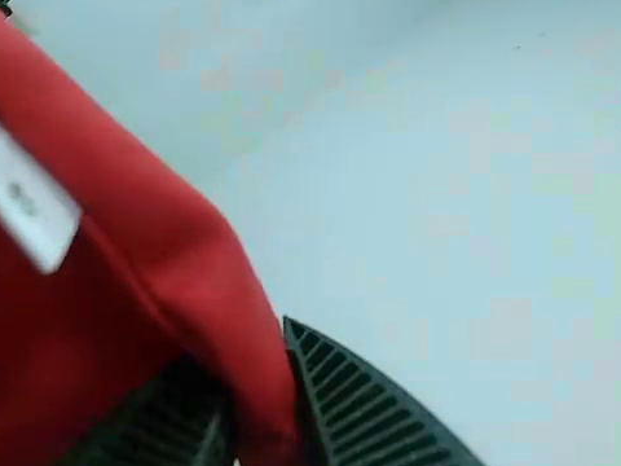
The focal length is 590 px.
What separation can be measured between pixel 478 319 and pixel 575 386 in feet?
0.43

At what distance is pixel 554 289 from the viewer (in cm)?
59.6

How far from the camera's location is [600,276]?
575 millimetres

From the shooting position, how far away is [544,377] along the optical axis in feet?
1.76

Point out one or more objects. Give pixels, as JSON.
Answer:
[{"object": "white label", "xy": [21, 197]}]

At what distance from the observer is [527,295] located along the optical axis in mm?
610

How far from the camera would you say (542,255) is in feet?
2.08

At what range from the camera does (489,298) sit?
0.64m

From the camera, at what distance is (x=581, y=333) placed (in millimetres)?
545

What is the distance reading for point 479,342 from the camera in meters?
0.60

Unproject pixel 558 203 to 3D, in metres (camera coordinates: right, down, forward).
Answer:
(0.285, -0.034, 0.675)

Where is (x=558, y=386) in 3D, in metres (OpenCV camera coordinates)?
(0.220, 0.136, 0.522)
